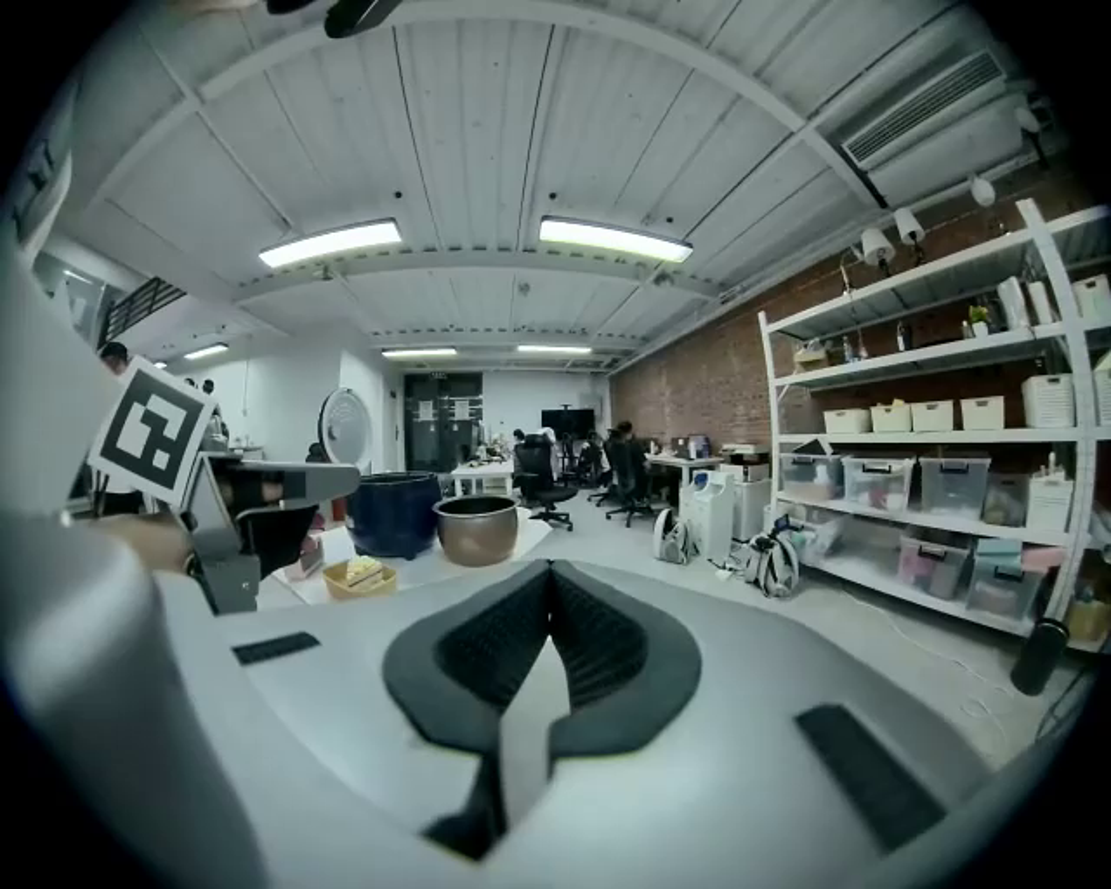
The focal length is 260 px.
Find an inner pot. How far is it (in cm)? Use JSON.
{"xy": [476, 528], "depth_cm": 58.6}
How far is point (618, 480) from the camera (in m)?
2.939
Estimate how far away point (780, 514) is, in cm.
165.4
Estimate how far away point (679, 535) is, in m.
1.934
